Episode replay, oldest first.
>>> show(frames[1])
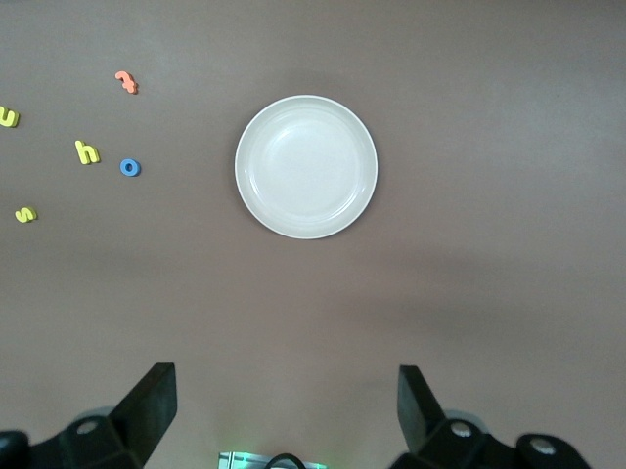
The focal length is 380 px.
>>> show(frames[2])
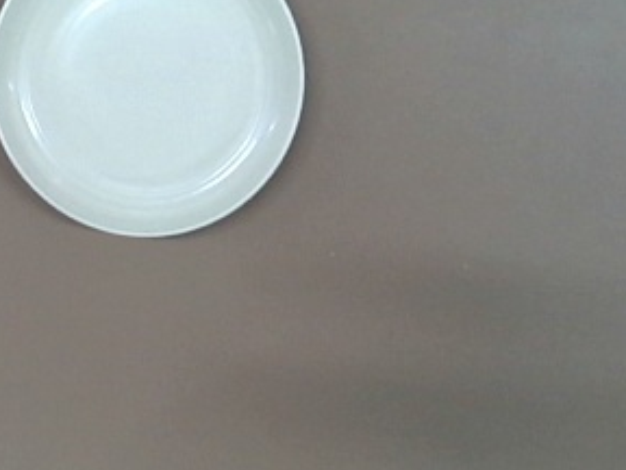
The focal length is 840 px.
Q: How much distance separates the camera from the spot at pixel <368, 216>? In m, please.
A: 0.587 m
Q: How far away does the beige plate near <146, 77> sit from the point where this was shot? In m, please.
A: 0.536 m
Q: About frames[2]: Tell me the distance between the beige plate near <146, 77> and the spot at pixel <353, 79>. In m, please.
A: 0.135 m
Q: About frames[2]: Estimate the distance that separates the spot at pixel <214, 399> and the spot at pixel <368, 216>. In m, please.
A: 0.169 m
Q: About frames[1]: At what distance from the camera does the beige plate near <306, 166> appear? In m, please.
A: 0.546 m
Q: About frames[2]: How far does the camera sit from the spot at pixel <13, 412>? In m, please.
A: 0.580 m
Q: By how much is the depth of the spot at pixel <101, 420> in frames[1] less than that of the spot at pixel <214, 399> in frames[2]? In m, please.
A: 0.492 m
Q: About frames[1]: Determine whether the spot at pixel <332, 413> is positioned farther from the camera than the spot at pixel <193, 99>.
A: Yes
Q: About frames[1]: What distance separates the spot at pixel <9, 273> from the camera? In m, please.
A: 0.590 m
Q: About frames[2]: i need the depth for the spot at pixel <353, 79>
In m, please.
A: 0.564 m
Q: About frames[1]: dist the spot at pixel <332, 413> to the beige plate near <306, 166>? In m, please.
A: 0.421 m
